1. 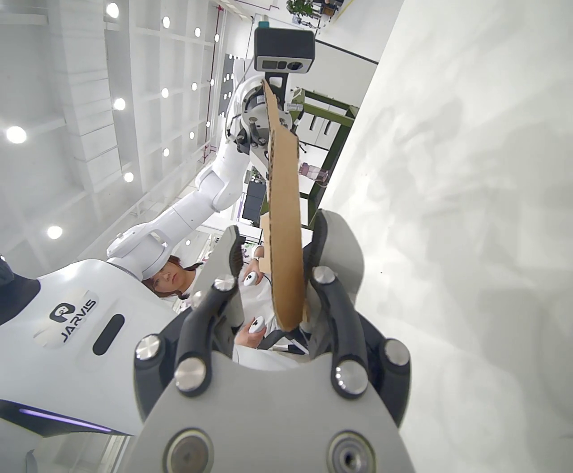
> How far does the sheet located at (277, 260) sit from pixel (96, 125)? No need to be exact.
Looks like 5.1 meters.
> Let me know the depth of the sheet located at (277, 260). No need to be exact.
0.1 meters from the camera.
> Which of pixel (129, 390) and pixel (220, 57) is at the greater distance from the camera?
Pixel (220, 57), it's more distant.
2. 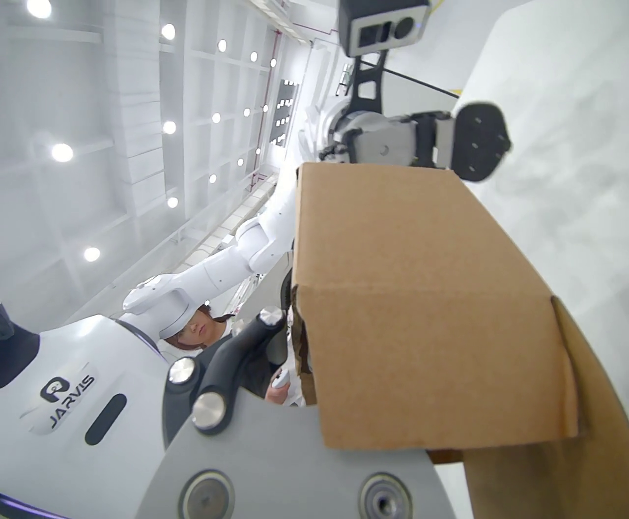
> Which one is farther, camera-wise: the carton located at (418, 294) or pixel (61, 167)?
The more distant is pixel (61, 167).
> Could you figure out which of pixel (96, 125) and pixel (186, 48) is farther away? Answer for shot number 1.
Looks like pixel (186, 48).
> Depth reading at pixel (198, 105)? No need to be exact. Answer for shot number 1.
It's 5.8 meters away.
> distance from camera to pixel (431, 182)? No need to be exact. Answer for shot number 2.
Somewhere near 0.1 meters.
